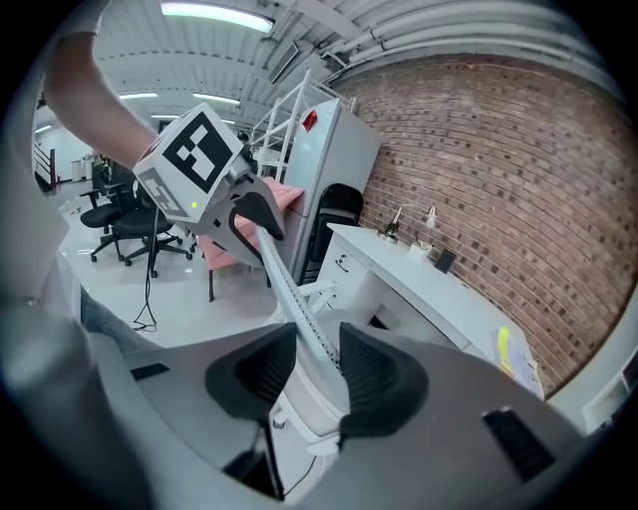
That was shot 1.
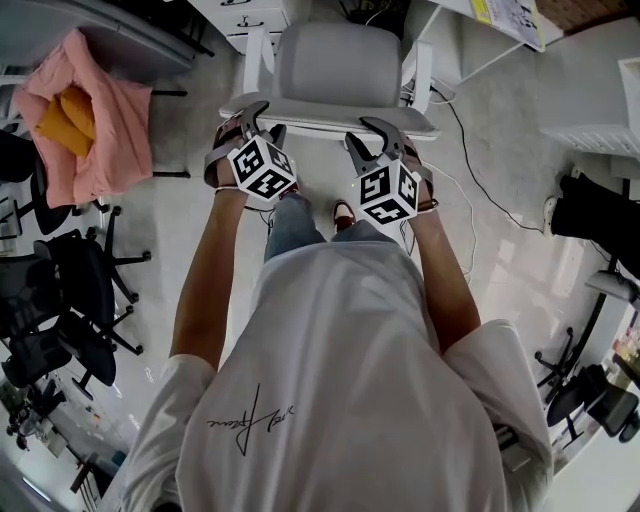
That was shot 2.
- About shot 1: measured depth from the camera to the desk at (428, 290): 495 millimeters
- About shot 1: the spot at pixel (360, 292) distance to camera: 774 millimeters
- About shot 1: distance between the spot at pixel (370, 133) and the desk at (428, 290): 1155 millimeters
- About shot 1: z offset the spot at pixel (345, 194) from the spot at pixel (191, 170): 1018 millimeters
